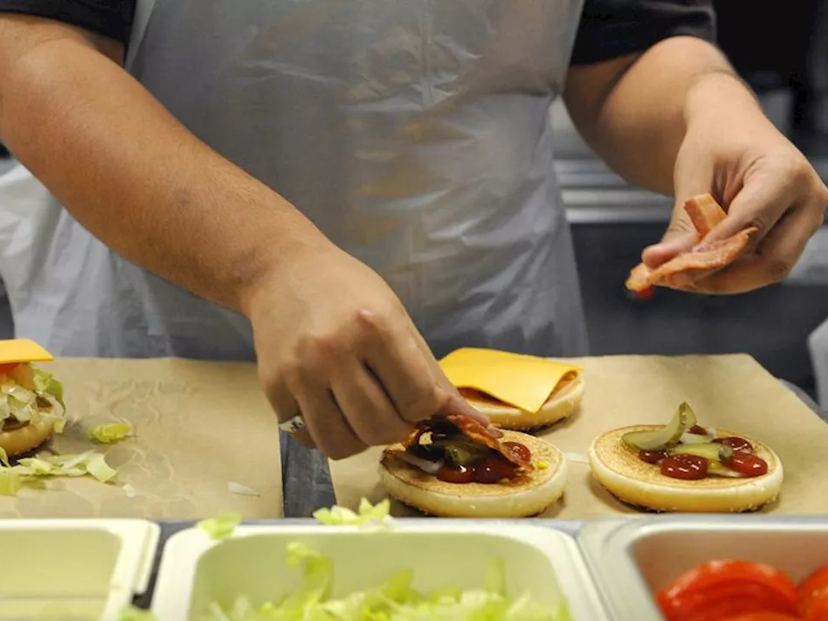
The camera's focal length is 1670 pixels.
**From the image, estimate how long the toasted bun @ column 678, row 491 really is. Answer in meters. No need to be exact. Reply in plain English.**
Probably 0.10 meters.

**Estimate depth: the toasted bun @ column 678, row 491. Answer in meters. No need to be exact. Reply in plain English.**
Its depth is about 0.85 meters.

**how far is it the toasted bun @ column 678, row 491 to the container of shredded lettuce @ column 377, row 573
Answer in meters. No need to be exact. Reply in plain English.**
Roughly 0.22 meters in a straight line.

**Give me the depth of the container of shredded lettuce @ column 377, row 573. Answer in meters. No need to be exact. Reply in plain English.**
I'd say 0.69 meters.

